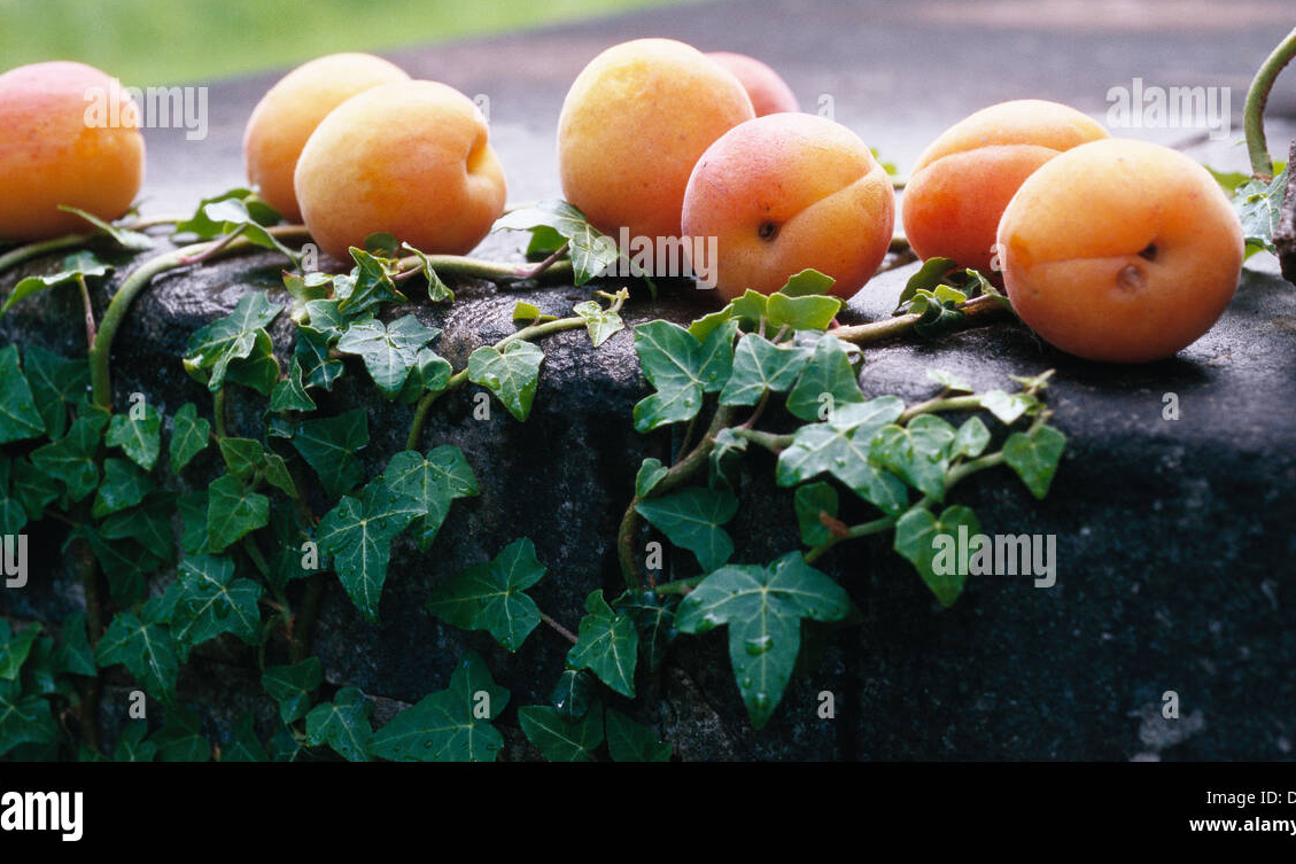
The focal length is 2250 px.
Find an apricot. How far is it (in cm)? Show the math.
Location: (1119, 250)
Opposite edges: (1000, 250), (1242, 250)
Size in pixels = 1242 - 1000 = 242 px
True size: about 5.2 cm
Distance from the camera = focal length * true size / size in pixels = 2250 * 5.2 / 242 = 48.3 cm
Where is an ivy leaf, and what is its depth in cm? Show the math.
Location: (761, 621)
Opposite edges: (739, 694), (798, 551)
Size in pixels = sqrt((798 - 739)^2 + (694 - 551)^2) = 155 px
True size: about 3.2 cm
Distance from the camera = focal length * true size / size in pixels = 2250 * 3.2 / 155 = 46.5 cm
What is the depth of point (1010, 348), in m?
0.51
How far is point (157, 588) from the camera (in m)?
0.58
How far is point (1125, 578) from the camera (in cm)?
45.7
